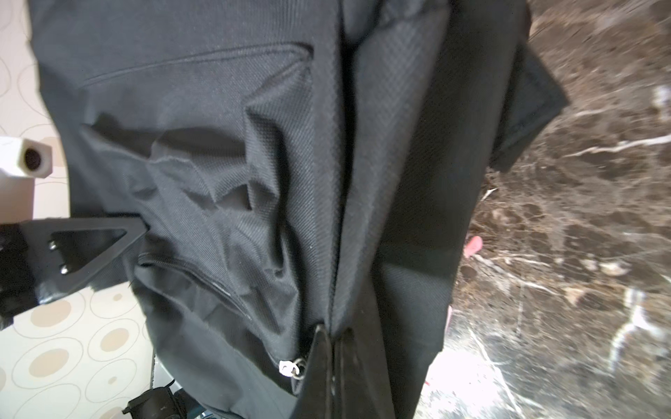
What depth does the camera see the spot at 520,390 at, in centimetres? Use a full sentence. The range from the camera to the spot at 520,390 is 24 cm.
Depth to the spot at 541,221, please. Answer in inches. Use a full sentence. The range from the camera to the spot at 541,221 is 9 in.
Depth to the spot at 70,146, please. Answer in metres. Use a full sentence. The camera sees the spot at 70,146 at a depth of 0.20 m.
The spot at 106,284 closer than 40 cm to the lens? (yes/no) Yes
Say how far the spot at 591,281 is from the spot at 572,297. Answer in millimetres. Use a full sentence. The segment joining the spot at 591,281 and the spot at 572,297 has a length of 20 mm.
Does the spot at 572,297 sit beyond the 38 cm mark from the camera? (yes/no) No
